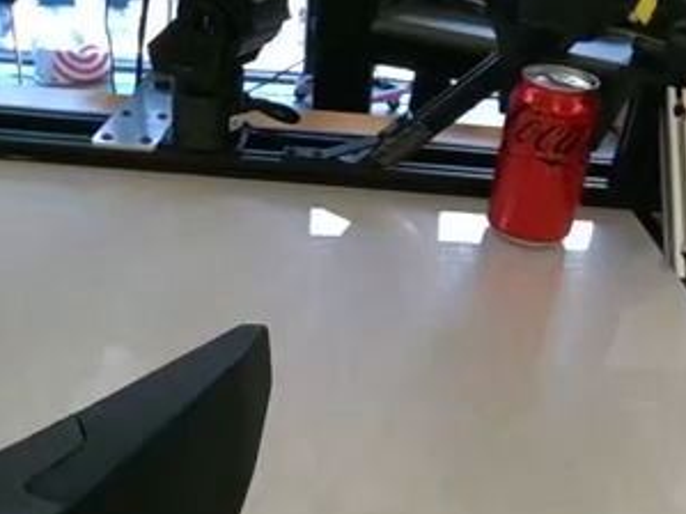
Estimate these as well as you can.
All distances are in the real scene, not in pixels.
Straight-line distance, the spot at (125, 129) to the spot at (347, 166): 7.2 inches.
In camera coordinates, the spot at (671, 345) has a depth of 17.8 inches.
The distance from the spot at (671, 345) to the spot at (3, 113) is 21.5 inches.
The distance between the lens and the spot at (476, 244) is 21.3 inches.
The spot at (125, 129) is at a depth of 24.3 inches.
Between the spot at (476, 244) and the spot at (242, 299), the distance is 7.2 inches.
